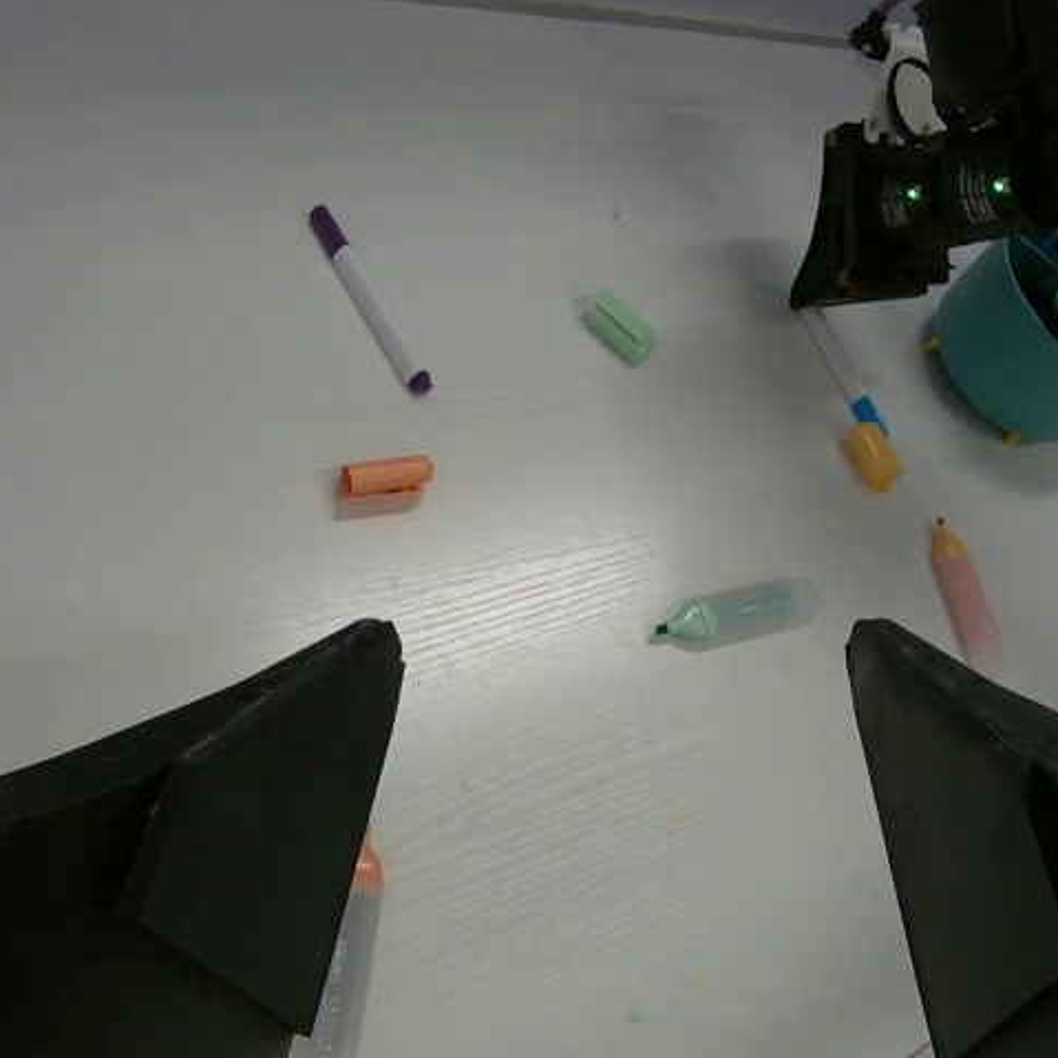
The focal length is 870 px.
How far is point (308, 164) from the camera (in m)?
0.48
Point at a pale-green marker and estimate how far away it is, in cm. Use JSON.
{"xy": [774, 606], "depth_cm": 46.8}
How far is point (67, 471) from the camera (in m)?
0.36
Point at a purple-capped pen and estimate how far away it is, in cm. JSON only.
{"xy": [332, 239], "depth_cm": 45.8}
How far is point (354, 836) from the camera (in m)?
0.13
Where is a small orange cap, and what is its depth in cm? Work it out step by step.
Position in the image: (387, 478)
Opposite edges: (342, 484), (432, 471)
Size in pixels = sqrt((432 - 342)**2 + (484 - 471)**2) = 91 px
Actual size ~ 4.1 cm
Distance from the camera = focal length * actual size / size in pixels = 870 * 4.1 / 91 = 39.2 cm
